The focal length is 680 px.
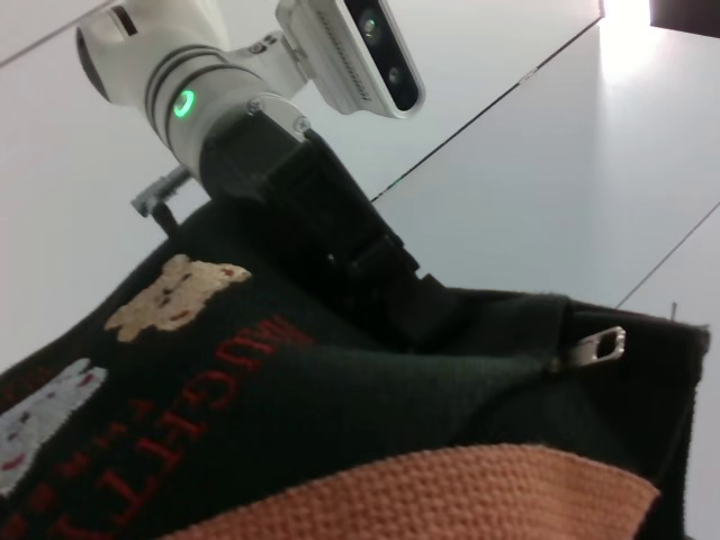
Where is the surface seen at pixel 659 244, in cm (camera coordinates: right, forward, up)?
(32.2, 75.9, 3.0)

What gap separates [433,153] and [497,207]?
0.578 ft

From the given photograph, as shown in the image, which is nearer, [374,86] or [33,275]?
[374,86]

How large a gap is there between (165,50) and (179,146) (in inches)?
3.26

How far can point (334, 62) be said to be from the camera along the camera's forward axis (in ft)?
1.174

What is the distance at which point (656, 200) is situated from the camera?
0.810 meters

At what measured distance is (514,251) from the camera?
820 millimetres

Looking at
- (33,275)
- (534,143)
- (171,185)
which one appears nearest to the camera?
(171,185)

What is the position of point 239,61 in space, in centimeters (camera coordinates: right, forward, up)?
(-6.6, 35.0, 10.7)

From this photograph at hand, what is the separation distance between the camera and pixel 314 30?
1.138 ft

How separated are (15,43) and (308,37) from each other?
1.553 ft

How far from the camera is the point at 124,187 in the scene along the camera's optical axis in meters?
0.799

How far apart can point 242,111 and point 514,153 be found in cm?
72.0

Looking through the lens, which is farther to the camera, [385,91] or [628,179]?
[628,179]

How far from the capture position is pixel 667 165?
84.6 cm

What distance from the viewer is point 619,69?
40.62 inches

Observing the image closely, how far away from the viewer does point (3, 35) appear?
677 mm

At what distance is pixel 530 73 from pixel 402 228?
1.226 feet

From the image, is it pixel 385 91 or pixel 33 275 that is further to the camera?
pixel 33 275

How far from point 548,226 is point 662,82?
12.70 inches

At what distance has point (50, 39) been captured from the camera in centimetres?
70.1

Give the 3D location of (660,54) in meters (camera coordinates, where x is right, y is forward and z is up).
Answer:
(0.437, 1.027, 0.324)

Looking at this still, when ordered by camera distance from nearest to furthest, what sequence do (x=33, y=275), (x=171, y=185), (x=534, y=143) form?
(x=171, y=185) → (x=33, y=275) → (x=534, y=143)
